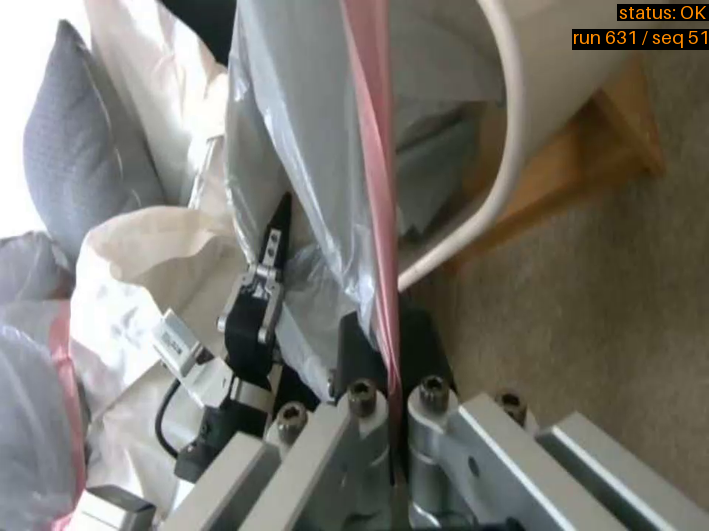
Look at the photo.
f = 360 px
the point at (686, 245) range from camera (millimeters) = 442
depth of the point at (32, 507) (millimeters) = 414
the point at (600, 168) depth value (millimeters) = 504
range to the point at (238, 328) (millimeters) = 248
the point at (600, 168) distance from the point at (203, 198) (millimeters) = 600
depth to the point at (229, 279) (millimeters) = 476
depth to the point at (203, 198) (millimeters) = 574
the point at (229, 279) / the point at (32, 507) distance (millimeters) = 296
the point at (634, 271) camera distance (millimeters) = 484
